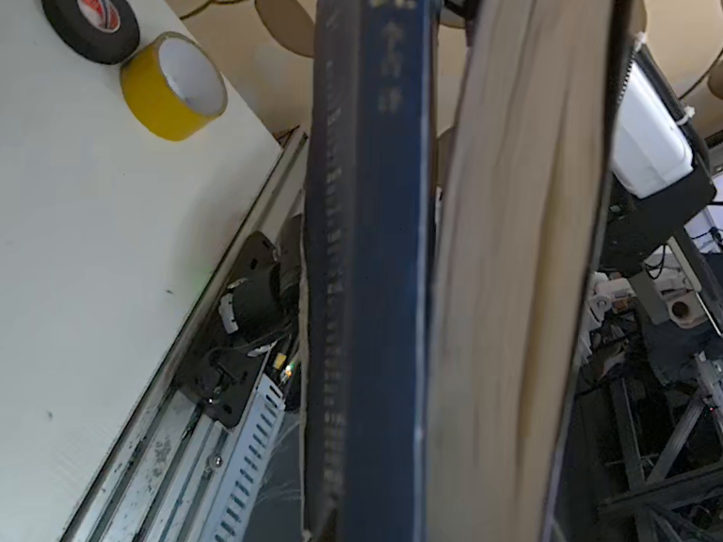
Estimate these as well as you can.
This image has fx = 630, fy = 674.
Comparing pixel [200, 339] with pixel [53, 381], the nearer to the camera is pixel [53, 381].
From where the picture was taken, pixel [436, 322] is about 7.1 centimeters away.
The estimated depth of pixel [119, 406] from the camera is 51.0 centimeters.
